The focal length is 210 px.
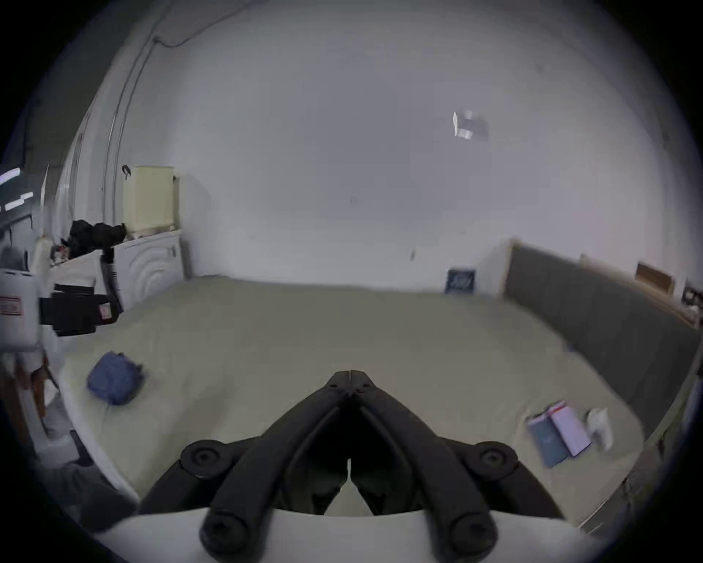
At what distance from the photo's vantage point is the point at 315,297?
1115mm

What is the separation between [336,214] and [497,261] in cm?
102.0

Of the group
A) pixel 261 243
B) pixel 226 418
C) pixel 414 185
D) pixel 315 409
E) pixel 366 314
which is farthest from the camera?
pixel 261 243

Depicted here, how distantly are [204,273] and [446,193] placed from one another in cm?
165.3

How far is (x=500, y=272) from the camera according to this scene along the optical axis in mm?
1102

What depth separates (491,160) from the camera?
94.7 cm

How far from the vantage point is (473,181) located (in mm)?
996

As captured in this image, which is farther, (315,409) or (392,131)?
(392,131)

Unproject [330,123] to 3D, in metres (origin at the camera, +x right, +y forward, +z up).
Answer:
(-0.119, 0.968, 0.906)

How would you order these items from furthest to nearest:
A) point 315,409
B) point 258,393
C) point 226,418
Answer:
point 258,393 > point 226,418 > point 315,409

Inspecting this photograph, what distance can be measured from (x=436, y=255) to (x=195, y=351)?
1.214 metres

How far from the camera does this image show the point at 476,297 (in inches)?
45.41

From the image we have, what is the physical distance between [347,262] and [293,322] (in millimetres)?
488

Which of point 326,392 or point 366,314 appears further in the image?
point 366,314

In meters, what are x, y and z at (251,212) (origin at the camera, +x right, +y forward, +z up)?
(-0.608, 1.127, 0.419)

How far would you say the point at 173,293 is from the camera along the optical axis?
99.4 cm

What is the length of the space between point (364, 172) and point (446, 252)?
2.113ft

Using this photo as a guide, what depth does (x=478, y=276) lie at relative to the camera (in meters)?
1.123

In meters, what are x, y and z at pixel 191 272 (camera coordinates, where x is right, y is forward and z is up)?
(-1.194, 1.254, 0.070)

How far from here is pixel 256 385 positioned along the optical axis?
454 mm

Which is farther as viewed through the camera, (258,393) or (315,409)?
(258,393)

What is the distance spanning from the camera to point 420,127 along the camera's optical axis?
94.1 centimetres

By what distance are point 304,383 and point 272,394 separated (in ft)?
0.294
